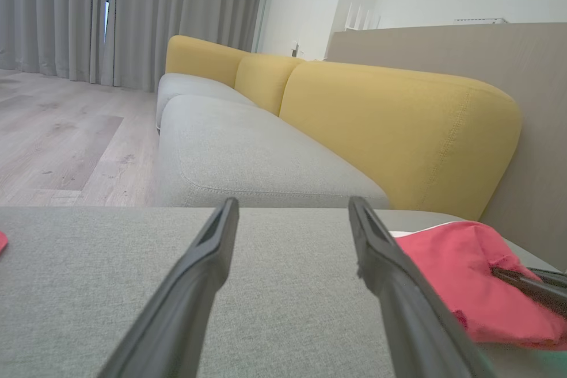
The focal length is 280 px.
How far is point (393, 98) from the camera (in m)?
0.858
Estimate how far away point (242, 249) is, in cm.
30.2
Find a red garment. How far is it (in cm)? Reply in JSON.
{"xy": [456, 250], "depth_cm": 30.6}
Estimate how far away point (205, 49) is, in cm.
243.0
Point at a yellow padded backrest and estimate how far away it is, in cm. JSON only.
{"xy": [422, 128], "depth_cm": 74.9}
